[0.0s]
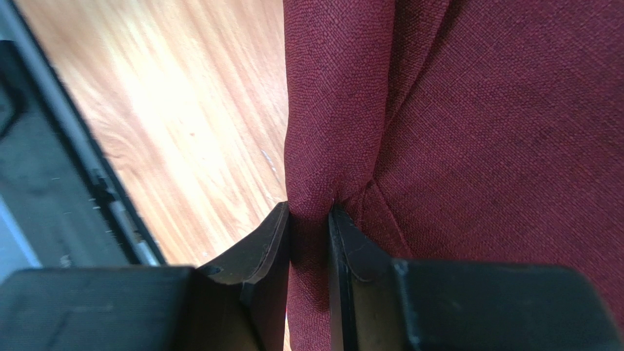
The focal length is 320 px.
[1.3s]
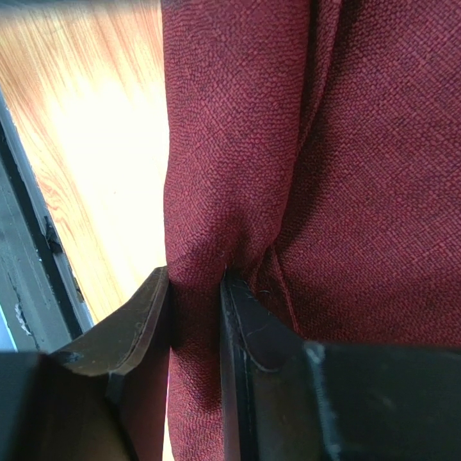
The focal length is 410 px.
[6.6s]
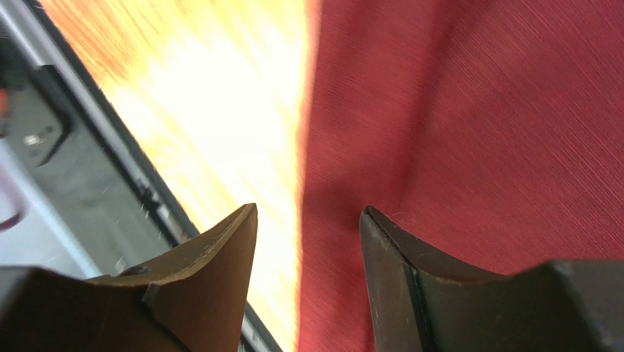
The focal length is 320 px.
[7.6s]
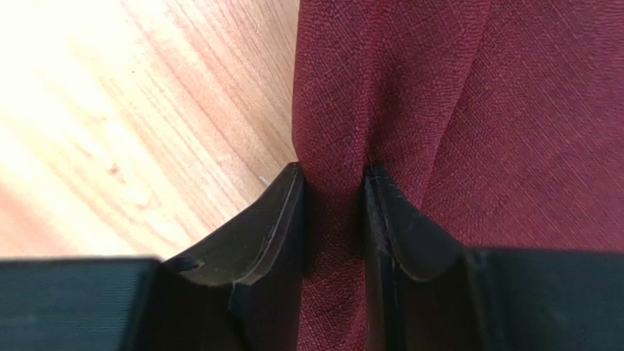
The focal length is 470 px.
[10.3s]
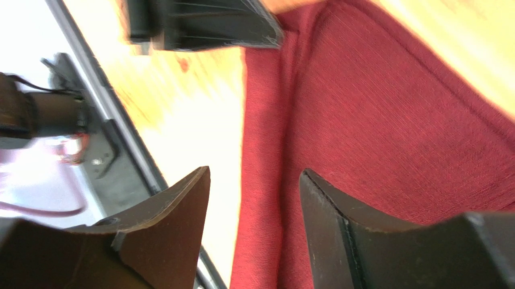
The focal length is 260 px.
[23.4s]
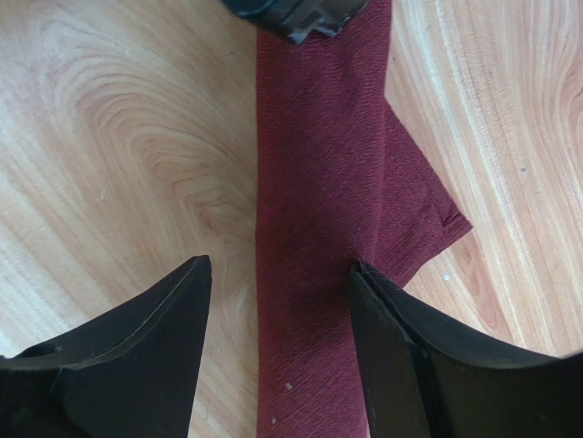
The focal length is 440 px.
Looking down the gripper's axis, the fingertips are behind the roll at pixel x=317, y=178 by 0.9in.
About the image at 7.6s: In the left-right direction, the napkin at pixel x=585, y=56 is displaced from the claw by 3.2in to the right.
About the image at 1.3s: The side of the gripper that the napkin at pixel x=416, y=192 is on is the right.
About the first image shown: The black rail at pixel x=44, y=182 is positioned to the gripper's left.
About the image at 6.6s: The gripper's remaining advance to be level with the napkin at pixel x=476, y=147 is 0.9in.
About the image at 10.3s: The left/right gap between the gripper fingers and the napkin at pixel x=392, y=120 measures 3.9in to the right.
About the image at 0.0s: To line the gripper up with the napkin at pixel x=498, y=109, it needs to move 2.8in to the right.
